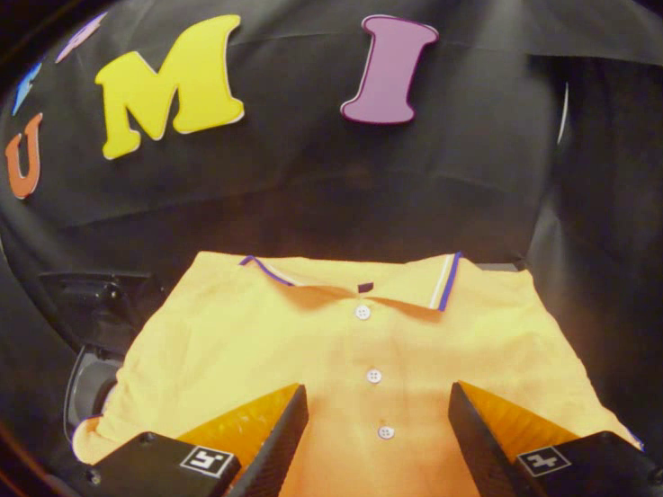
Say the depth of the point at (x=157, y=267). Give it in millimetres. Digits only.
693
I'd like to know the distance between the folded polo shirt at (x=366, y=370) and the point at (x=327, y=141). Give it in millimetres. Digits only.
496
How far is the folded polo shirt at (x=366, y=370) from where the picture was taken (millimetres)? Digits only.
145
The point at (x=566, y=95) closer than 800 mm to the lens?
yes
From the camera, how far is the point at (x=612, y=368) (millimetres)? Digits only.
289
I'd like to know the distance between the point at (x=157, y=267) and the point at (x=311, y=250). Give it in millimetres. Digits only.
443
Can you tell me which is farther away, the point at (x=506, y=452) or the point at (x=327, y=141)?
point at (x=327, y=141)
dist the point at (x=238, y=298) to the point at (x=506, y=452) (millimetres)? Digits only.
200
